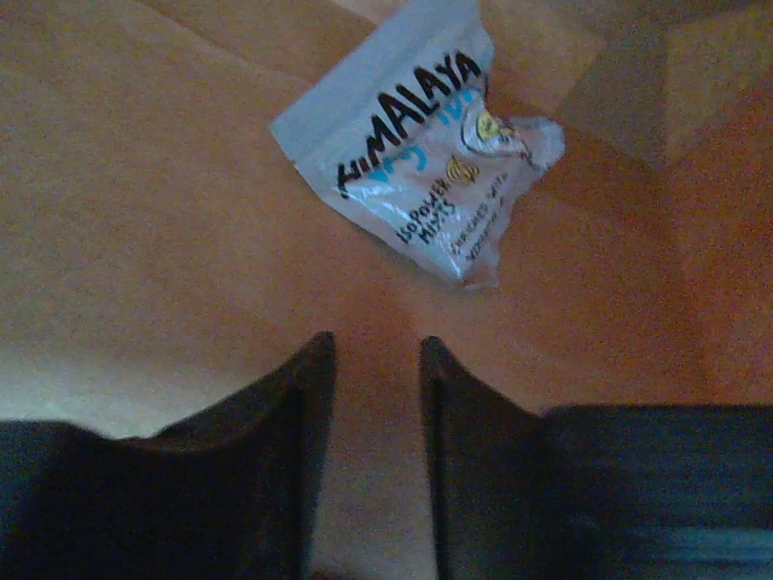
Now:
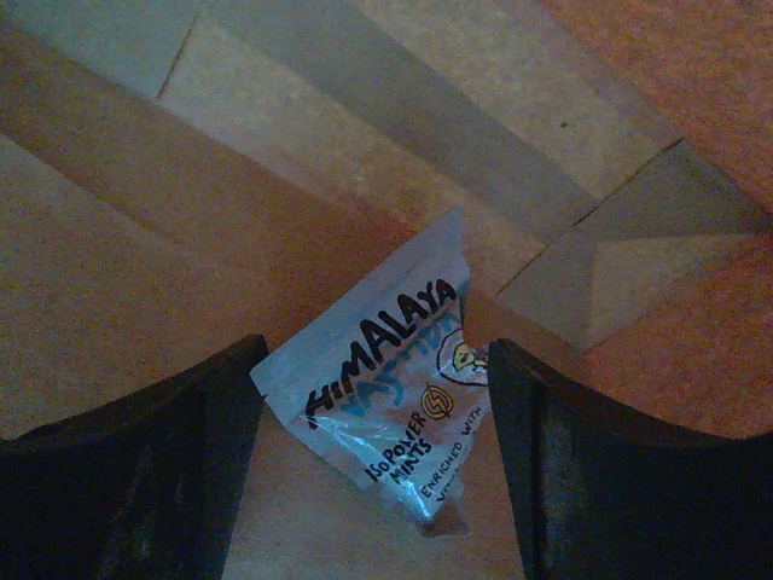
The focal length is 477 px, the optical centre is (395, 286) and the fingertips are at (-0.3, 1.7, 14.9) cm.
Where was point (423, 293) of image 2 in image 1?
[442, 67]
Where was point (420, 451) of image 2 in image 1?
[445, 211]
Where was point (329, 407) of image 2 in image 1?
[356, 178]
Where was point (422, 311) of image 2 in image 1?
[443, 87]
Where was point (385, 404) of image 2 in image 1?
[408, 169]
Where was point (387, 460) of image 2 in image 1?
[414, 221]
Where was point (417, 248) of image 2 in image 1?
[427, 14]
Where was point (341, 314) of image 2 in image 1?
[353, 82]
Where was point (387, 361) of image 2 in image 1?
[410, 137]
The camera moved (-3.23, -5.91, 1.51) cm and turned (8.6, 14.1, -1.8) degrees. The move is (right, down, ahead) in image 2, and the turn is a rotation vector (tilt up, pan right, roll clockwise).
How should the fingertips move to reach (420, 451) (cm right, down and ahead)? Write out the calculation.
Match in image 1: (445, 211)
Lens distortion: small
Without the rotation = (445, 211) rotated by (-8.6, -14.1, 1.8) degrees = (328, 283)
Parallax in y = 283 − 451 = -168 px
Pixels from centre = 283 − 286 = -3 px
Depth = (focal length × move down − pixels from centre × move ahead) / parallax = (477 × (-5.91) − (-3) × 1.51) / (-168) = (-2819.07 − (-4.53)) / (-168) = -2814.54 / (-168) = 16.8 cm
Right of the camera = (x − centre x) × depth / focal length = (420 − 395) × 16.8 / 477 = 0.9 cm
Down from the camera = (y − centre y) × depth / focal length = (451 − 286) × 16.8 / 477 = 5.8 cm
From the fingertips = (right, down, depth) − fingertips = (0.9, 5.8, 16.8) − (-0.3, 1.7, 14.9) = (1.2, 4.1, 1.9) cm
Between the fingers? no
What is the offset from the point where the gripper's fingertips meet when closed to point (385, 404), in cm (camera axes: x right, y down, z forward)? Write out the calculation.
Match in image 1: (408, 169)
Lens distortion: small
Without the rotation = (408, 169) rotated by (-8.6, -14.1, 1.8) degrees = (292, 240)
Parallax in y = 240 − 404 = -164 px
Pixels from centre = 240 − 286 = -46 px
Depth = (focal length × move down − pixels from centre × move ahead) / parallax = (477 × (-5.91) − (-46) × 1.51) / (-164) = (-2819.07 − (-69.46)) / (-164) = -2749.61 / (-164) = 16.8 cm
Right of the camera = (x − centre x) × depth / focal length = (385 − 395) × 16.8 / 477 = -0.4 cm
Down from the camera = (y − centre y) × depth / focal length = (404 − 286) × 16.8 / 477 = 4.2 cm
From the fingertips = (right, down, depth) − fingertips = (-0.4, 4.2, 16.8) − (-0.3, 1.7, 14.9) = (-0.1, 2.5, 1.9) cm
Between the fingers? no
